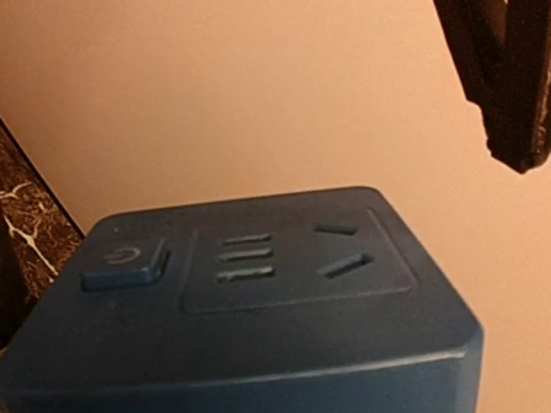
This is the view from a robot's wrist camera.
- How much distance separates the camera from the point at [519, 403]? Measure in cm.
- 56.5 cm or so.
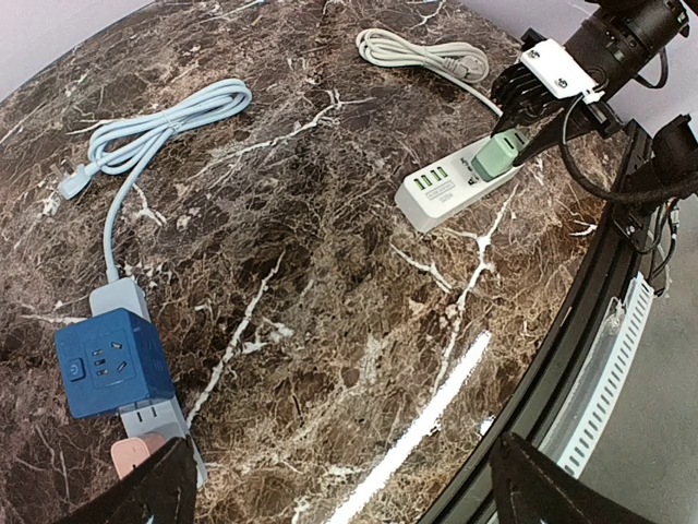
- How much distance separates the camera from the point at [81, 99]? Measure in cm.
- 35.6 cm or so.
